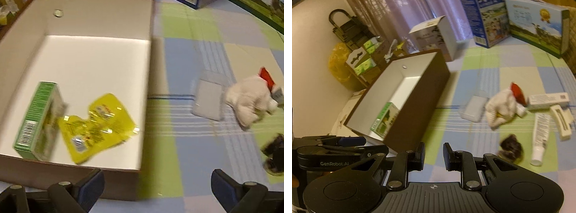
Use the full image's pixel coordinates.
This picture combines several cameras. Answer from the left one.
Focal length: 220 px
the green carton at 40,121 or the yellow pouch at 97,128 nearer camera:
green carton
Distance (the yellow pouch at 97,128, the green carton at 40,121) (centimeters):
8.5
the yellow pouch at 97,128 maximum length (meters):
0.104
